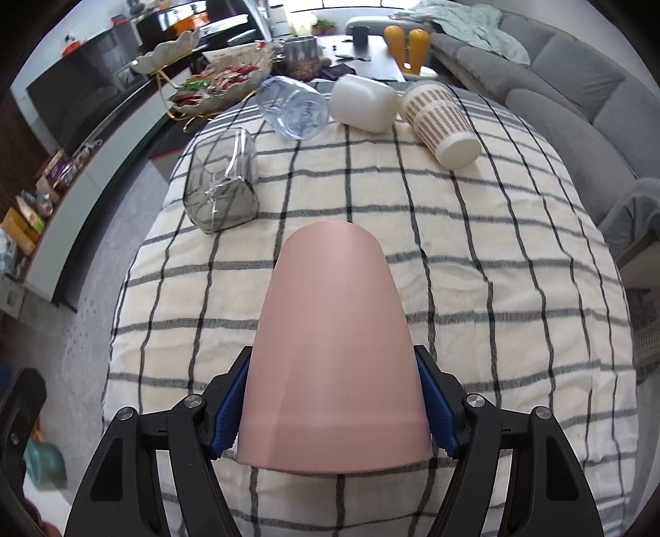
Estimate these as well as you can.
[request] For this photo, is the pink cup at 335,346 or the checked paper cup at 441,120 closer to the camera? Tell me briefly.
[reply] The pink cup sits closer.
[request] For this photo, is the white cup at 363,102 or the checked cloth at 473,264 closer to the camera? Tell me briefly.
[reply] The checked cloth sits closer.
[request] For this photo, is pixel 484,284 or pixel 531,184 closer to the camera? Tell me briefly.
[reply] Pixel 484,284 sits closer.
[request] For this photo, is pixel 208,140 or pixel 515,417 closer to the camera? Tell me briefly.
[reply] Pixel 515,417 sits closer.
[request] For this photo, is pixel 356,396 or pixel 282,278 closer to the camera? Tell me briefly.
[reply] Pixel 356,396 sits closer.
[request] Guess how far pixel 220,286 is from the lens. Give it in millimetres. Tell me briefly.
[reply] Its depth is about 190 mm.
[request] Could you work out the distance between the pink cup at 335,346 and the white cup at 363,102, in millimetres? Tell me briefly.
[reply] Close to 255 mm.
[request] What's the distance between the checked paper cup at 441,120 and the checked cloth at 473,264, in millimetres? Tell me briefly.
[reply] About 142 mm.
